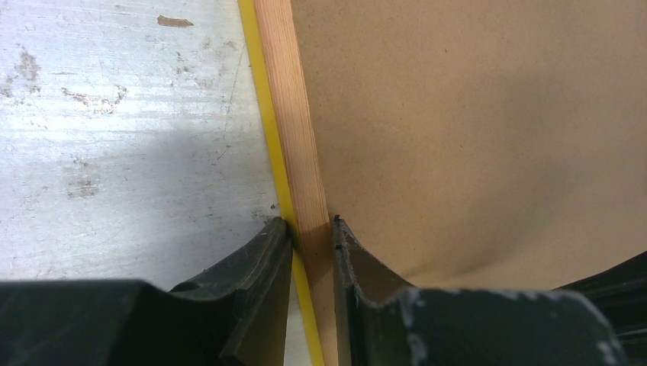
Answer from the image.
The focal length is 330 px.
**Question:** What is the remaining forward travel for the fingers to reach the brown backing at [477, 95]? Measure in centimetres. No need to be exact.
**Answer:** 7

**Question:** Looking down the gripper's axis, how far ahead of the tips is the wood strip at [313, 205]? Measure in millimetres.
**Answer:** 6

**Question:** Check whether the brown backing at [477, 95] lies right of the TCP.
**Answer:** yep

